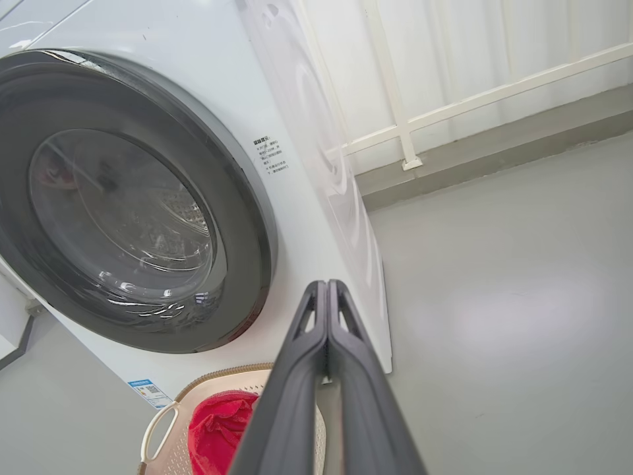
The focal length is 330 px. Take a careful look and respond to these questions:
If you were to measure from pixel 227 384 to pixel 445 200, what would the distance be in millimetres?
847

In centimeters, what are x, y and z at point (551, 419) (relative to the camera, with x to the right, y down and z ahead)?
(32.8, 25.5, 44.4)

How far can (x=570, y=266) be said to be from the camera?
2.138 feet

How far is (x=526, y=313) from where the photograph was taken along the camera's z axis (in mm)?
602

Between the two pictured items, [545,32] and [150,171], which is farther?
[545,32]

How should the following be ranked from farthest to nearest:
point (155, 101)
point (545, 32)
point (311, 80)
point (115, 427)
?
1. point (545, 32)
2. point (115, 427)
3. point (311, 80)
4. point (155, 101)

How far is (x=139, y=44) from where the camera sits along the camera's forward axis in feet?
1.159

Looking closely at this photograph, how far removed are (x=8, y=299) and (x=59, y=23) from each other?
1.799 meters

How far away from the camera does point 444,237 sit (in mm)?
908

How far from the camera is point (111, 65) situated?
32.9cm

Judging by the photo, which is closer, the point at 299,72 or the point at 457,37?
the point at 299,72

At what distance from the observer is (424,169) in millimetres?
1197

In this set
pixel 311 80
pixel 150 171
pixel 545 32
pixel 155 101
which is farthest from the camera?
pixel 545 32

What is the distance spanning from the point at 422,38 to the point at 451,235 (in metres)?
0.687

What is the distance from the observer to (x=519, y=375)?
20.22 inches

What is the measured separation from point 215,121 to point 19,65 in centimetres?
21.8

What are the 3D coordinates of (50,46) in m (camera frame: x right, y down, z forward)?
(-0.313, -0.224, 0.361)

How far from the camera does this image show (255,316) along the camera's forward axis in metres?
0.497

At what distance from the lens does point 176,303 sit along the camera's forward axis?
0.550 meters

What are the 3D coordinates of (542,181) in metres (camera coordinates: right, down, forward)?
(0.666, -0.164, 0.946)

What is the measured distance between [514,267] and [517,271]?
0.051 feet

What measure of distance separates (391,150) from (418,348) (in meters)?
0.853

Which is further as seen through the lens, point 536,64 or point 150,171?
point 536,64
